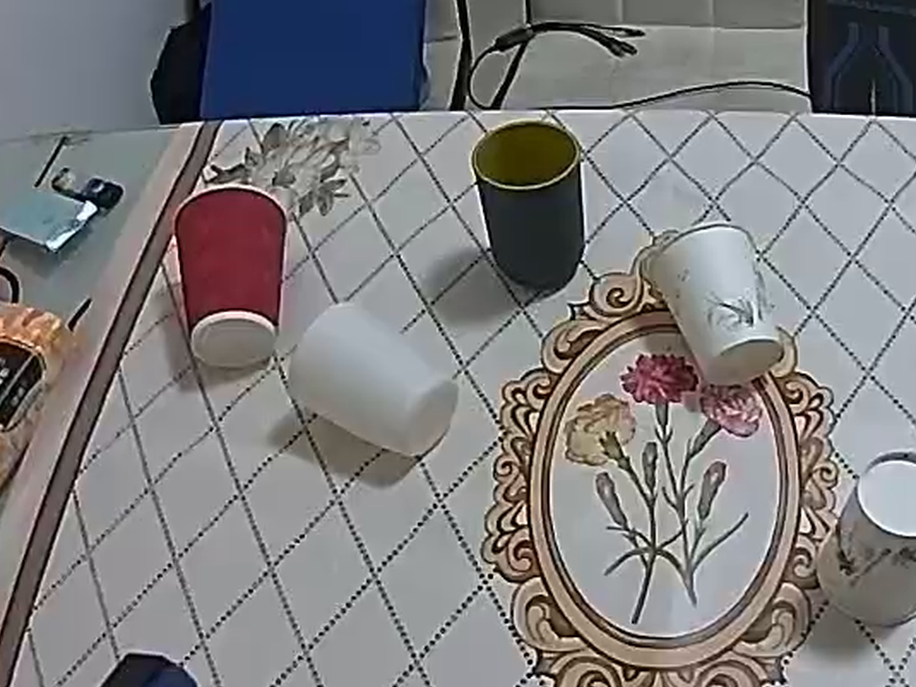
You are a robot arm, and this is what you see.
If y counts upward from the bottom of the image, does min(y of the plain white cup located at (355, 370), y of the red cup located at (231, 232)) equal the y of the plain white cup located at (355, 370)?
Yes.
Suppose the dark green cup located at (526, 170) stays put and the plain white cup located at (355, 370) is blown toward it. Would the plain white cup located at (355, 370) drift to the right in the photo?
Yes.
